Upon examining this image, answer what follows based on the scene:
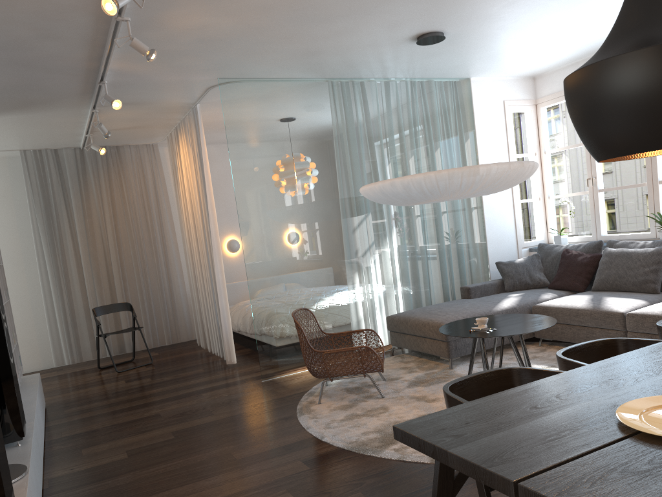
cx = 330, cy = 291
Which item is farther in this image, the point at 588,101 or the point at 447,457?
the point at 447,457

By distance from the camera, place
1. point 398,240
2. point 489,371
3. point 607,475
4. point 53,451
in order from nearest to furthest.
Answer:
point 607,475 < point 489,371 < point 53,451 < point 398,240

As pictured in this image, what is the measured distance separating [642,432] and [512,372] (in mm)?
799

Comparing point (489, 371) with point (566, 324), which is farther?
point (566, 324)

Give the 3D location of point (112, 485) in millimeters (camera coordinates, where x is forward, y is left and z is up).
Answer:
(3395, 1296, -1148)

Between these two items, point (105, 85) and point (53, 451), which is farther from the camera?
point (105, 85)

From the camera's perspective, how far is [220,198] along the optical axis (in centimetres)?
848

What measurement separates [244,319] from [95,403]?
1964mm

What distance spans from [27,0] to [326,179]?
2.98 metres

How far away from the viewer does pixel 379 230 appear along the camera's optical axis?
232 inches

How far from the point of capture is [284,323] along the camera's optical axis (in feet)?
17.9

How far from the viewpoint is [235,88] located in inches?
204

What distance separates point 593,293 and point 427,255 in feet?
5.55

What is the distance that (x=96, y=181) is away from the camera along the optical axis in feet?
24.3

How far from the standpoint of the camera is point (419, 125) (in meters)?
6.06

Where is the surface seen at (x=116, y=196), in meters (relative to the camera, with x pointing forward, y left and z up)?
(7.55, 2.84, 1.26)

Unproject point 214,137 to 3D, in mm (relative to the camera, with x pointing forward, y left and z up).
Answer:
(7868, 1606, 2118)

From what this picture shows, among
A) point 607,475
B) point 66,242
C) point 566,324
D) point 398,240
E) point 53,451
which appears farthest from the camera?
point 66,242

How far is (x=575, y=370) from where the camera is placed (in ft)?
7.13

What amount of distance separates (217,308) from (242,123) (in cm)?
208

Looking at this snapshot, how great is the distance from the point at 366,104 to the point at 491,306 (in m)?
2.36

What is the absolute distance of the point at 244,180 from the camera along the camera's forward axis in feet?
17.2

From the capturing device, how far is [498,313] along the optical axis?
5150 mm
